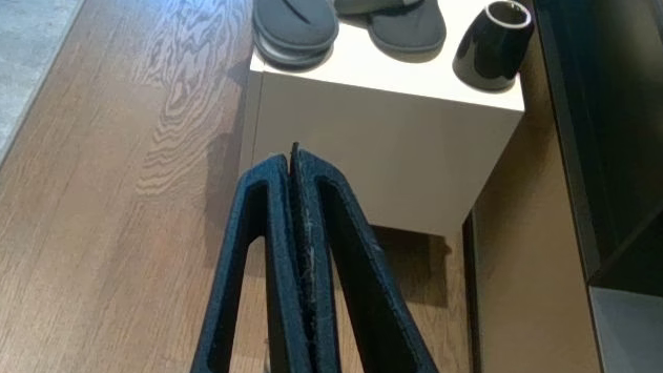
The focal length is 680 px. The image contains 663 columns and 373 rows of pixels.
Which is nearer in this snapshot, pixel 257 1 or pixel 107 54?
pixel 257 1

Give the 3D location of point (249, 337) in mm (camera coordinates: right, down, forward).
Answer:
(-151, 264, 1165)

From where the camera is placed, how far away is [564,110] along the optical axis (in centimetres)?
99.5

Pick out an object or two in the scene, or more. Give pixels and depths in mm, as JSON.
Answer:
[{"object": "floor", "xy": [64, 266], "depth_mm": 1127}]

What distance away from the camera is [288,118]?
99.8cm

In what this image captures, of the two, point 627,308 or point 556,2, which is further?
point 556,2

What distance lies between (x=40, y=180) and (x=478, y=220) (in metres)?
0.824

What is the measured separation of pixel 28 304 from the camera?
1068 millimetres

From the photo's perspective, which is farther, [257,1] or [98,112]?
[98,112]

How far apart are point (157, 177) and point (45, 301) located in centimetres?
33.2

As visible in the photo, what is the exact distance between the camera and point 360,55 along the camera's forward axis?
3.239 ft

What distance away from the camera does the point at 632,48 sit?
853mm

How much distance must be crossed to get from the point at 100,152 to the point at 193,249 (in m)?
0.298

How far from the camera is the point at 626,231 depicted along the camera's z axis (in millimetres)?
818

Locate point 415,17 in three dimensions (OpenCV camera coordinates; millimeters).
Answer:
(114, -248, 1017)

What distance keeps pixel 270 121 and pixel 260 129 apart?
0.098 feet

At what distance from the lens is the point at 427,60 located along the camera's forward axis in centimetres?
100.6

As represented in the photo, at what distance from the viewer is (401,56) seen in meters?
0.997
